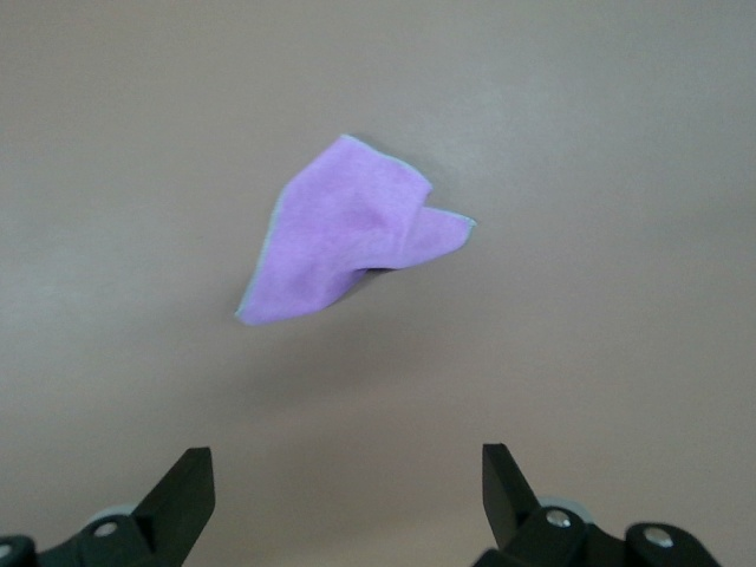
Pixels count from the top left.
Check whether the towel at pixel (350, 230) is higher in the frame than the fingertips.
Yes.
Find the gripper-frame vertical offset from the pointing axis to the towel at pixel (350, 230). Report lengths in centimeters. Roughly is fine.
It's 8 cm up.
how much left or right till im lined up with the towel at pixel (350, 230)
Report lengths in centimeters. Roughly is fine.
Should be 2 cm left.
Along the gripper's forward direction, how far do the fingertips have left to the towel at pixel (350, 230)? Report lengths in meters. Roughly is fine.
About 0.33 m along the axis.
